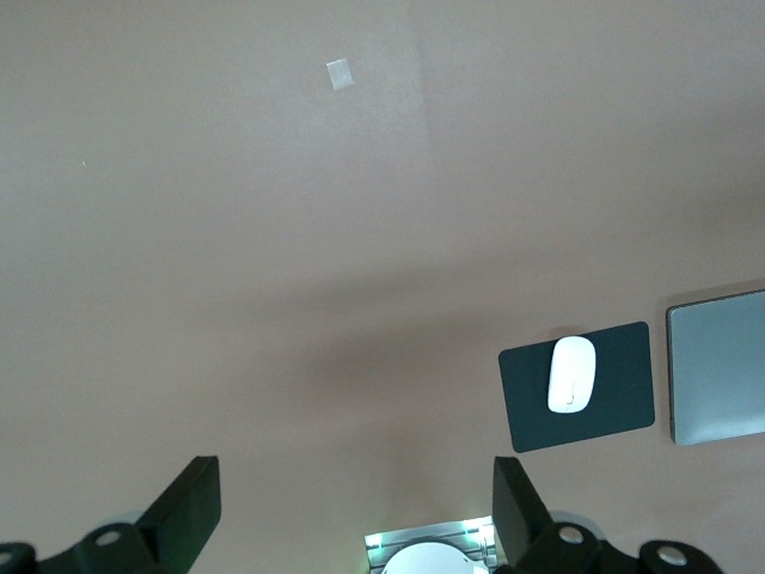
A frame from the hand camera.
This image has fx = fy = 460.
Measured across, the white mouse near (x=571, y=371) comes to 57 mm.
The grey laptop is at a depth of 619 mm.
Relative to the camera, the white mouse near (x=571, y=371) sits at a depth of 617 mm.
